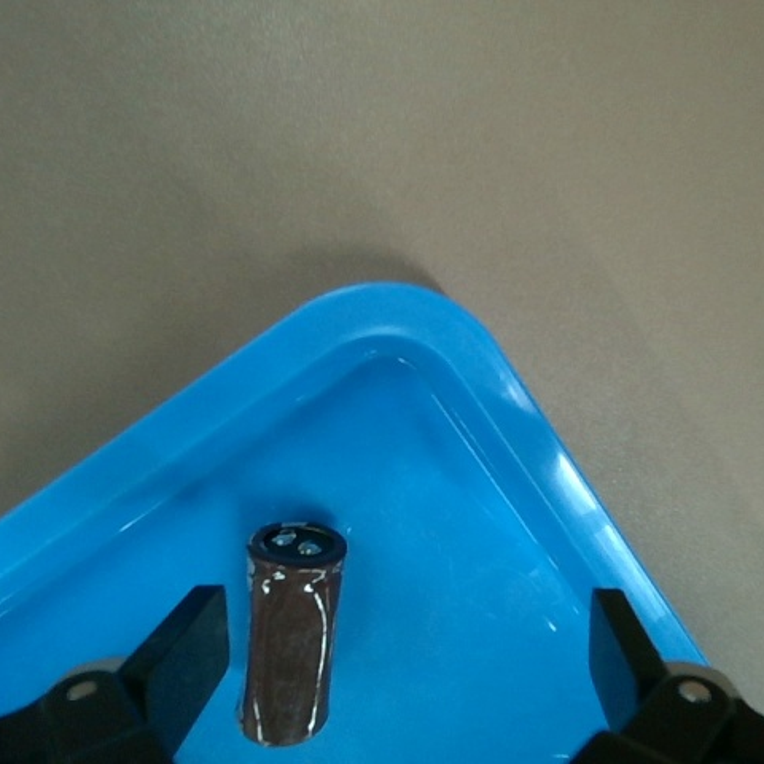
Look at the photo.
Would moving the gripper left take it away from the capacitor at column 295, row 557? No
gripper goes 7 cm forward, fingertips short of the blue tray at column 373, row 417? No
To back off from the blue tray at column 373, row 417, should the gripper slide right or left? Right
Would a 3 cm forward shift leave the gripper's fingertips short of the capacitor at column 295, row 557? No
